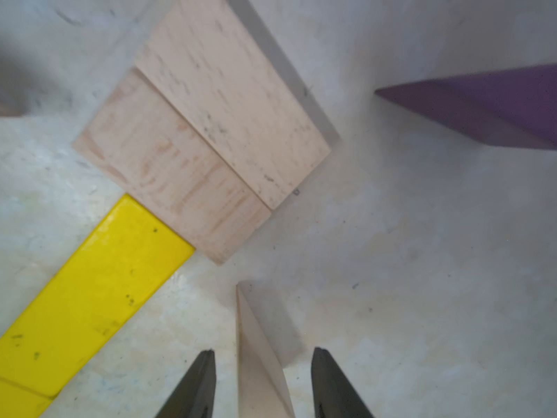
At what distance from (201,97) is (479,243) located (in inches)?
6.05

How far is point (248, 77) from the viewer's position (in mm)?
70

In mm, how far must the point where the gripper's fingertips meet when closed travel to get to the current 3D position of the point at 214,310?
32

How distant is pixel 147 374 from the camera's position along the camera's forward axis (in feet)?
0.374

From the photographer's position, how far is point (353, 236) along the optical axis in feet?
0.370

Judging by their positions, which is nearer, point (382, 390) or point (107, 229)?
point (107, 229)

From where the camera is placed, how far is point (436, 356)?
0.526ft

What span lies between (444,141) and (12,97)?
0.517ft

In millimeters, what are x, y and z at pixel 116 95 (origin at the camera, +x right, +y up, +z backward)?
(-45, 29, -63)

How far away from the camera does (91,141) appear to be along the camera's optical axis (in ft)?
0.214

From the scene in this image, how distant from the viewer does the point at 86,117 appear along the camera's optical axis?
74mm

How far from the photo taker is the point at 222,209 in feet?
0.265

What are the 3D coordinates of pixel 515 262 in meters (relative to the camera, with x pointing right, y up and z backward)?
(0.138, -0.029, -0.144)

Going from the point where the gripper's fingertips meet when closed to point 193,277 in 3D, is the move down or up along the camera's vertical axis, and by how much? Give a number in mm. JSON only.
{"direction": "up", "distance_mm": 25}

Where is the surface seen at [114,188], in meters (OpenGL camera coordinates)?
(-0.060, 0.007, -0.083)

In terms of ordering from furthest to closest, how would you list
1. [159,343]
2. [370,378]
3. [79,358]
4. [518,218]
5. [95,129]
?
[370,378] > [518,218] > [159,343] > [79,358] > [95,129]

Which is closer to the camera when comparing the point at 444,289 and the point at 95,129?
the point at 95,129

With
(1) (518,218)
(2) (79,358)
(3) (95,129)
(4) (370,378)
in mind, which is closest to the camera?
(3) (95,129)

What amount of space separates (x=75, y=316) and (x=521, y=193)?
20.9cm

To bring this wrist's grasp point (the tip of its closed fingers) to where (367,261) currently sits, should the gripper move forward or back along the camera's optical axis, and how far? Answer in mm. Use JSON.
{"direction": "forward", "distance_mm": 26}

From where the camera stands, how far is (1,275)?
3.31 inches

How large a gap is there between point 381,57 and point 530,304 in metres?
0.185

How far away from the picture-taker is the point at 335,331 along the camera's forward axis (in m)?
0.132

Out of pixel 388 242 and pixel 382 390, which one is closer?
pixel 388 242

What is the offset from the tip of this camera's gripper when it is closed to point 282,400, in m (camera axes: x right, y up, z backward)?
(0.006, -0.027, -0.010)

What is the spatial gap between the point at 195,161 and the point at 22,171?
6.0 centimetres

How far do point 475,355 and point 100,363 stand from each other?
0.234 m
